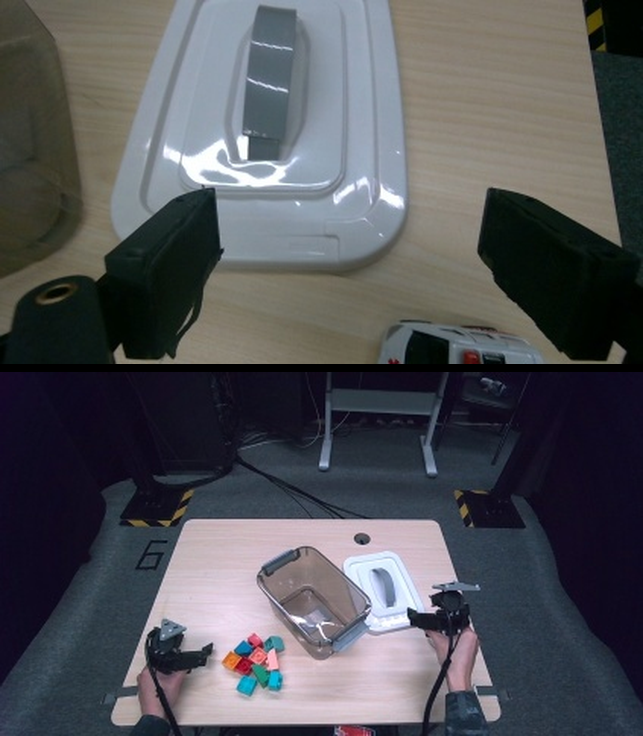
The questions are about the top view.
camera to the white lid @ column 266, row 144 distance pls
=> 7.7 in
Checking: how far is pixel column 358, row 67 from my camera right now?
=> 9.1 in
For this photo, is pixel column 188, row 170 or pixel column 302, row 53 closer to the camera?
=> pixel column 188, row 170
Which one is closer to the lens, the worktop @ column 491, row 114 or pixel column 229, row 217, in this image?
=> pixel column 229, row 217
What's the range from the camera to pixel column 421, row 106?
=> 8.7 in
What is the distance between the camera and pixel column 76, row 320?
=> 2.0 in
